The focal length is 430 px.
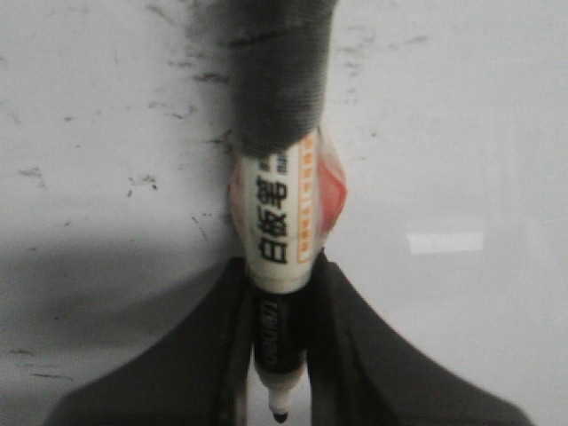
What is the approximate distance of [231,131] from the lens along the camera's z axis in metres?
0.110

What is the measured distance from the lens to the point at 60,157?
11.3 cm

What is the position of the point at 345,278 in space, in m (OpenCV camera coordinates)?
(0.014, 0.020, 0.103)

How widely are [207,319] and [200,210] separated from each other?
0.042m

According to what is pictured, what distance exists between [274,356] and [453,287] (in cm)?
6.8

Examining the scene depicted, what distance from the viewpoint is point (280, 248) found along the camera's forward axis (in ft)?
0.309

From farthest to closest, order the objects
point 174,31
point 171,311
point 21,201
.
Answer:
point 171,311 > point 21,201 > point 174,31

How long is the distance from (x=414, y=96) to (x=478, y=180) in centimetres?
3.3

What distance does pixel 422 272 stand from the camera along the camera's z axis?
13.8 cm

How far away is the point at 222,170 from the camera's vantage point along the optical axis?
115 mm

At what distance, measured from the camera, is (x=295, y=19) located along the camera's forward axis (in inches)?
2.96

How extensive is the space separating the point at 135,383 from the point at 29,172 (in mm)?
76

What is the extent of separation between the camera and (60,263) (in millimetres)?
129

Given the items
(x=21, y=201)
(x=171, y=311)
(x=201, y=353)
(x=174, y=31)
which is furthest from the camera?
(x=171, y=311)

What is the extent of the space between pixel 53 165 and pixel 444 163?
0.104 metres

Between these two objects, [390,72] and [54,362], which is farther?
[54,362]

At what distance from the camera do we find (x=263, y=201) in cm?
9.1

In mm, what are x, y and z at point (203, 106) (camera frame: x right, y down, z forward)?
(-20, -21, 106)

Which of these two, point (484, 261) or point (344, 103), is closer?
point (344, 103)

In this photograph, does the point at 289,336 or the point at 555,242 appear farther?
the point at 555,242

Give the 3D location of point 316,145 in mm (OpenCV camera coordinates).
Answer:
(6, -10, 87)

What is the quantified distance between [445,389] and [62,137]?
10.1cm

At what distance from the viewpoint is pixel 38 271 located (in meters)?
0.130
